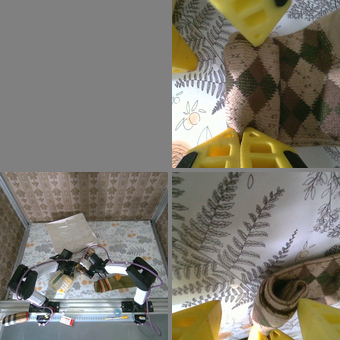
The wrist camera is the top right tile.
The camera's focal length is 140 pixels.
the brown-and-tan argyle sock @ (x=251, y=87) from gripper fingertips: 0.035 meters
